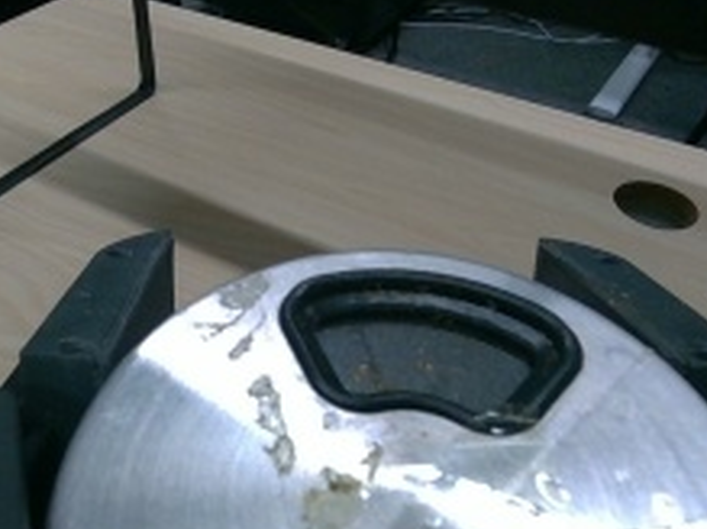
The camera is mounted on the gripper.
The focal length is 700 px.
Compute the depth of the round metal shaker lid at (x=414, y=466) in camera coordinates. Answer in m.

It's about 0.063 m away.

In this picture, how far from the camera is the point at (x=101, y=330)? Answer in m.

The camera is 0.077 m from the point at (x=101, y=330).

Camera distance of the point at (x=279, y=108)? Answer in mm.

510 mm from the camera.

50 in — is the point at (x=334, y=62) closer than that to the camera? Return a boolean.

true

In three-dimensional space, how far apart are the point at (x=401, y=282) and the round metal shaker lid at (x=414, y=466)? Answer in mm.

About 29 mm apart.

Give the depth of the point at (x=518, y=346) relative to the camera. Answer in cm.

Estimated at 8.0 cm.

